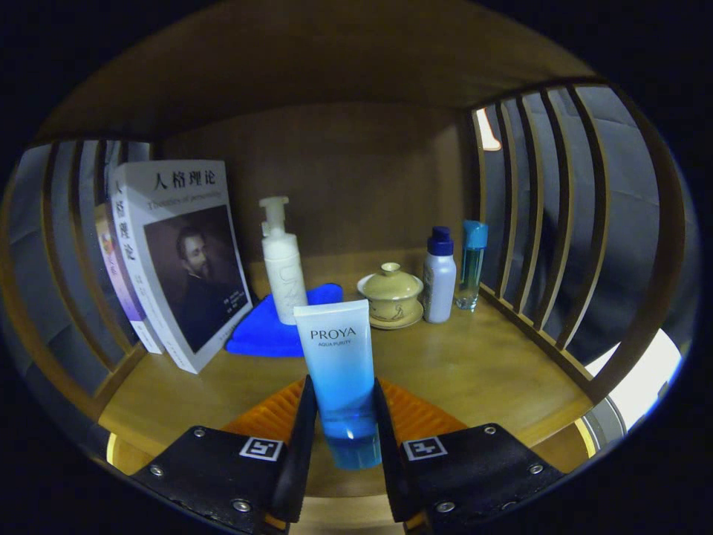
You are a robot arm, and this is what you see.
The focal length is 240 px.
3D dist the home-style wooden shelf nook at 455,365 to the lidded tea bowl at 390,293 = 11.8 centimetres.
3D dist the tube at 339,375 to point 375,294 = 16.7 centimetres.
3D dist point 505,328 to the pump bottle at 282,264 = 29.8 centimetres.
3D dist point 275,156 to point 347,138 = 10.8 centimetres.
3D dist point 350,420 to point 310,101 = 41.4 centimetres.
